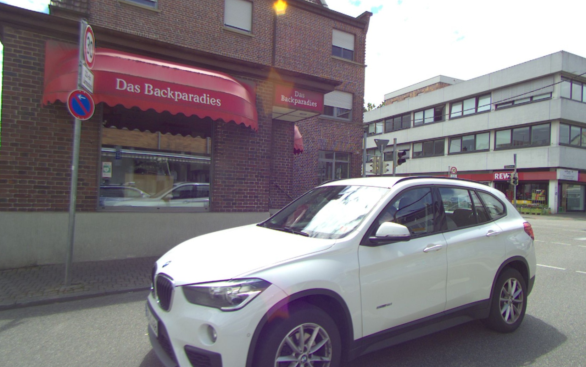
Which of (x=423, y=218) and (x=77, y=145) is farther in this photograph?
(x=77, y=145)

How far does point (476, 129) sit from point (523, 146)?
15.7 feet

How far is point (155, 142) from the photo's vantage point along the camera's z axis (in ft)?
57.4

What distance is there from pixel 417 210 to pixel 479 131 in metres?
35.8

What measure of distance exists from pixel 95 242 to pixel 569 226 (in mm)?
17995

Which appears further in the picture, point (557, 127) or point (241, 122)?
point (557, 127)

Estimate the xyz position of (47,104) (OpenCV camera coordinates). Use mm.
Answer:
(-4302, -1330, 6077)

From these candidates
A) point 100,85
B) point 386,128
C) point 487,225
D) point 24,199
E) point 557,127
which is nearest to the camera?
point 487,225

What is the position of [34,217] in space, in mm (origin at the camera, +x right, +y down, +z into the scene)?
(-4435, 565, 5935)

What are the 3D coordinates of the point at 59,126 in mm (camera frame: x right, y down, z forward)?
(-4190, -981, 6223)

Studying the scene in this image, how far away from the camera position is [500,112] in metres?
31.7

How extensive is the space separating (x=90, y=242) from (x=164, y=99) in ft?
9.47

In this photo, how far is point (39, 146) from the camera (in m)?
6.07

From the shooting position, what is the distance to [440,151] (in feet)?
145

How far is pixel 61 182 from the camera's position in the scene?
20.4 ft

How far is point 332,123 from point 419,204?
1442 cm

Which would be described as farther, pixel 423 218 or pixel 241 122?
pixel 241 122

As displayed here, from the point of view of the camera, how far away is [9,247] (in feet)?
19.0

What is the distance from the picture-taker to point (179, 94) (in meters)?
6.22

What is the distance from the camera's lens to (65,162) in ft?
20.4

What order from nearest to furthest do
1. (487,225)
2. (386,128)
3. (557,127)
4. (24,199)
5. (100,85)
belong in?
(487,225) < (100,85) < (24,199) < (557,127) < (386,128)

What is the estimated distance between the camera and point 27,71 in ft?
19.6

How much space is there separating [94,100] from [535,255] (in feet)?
21.6
